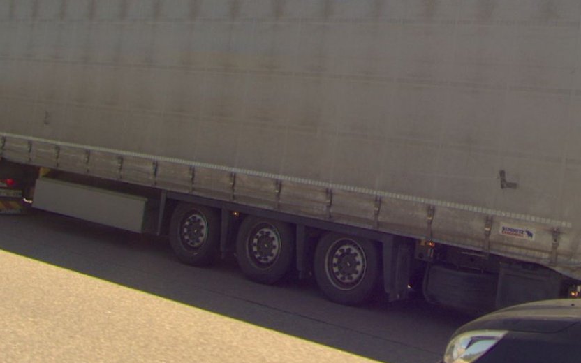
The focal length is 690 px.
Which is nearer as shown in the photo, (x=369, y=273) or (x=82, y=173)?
(x=369, y=273)

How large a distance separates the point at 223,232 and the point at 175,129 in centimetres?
164

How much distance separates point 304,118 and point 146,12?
11.4ft

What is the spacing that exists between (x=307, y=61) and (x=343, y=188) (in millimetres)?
1639

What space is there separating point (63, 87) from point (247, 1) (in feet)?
13.3

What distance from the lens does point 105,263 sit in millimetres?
9336

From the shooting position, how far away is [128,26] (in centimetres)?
1089

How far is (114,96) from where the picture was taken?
11017 millimetres

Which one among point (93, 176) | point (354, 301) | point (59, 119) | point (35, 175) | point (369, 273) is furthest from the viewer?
point (35, 175)

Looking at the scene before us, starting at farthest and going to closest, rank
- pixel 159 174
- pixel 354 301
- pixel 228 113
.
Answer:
1. pixel 159 174
2. pixel 228 113
3. pixel 354 301

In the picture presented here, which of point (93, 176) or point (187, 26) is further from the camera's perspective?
point (93, 176)

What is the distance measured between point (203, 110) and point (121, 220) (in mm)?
2221

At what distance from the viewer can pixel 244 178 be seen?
914 centimetres

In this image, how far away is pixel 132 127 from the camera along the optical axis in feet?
35.2

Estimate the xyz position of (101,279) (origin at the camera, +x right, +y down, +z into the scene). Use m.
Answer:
(-2.08, 1.06, 8.21)

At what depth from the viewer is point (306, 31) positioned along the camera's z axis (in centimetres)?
865

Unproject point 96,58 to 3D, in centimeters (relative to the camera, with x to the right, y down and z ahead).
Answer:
(-295, -184, 1137)

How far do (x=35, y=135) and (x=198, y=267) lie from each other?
4.21m

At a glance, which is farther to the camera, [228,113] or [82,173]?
[82,173]

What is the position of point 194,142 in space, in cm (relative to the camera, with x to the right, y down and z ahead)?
(-127, -52, 979)

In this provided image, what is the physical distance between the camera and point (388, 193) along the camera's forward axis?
7.73 m

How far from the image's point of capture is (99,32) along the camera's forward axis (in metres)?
11.3

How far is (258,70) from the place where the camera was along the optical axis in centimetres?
909
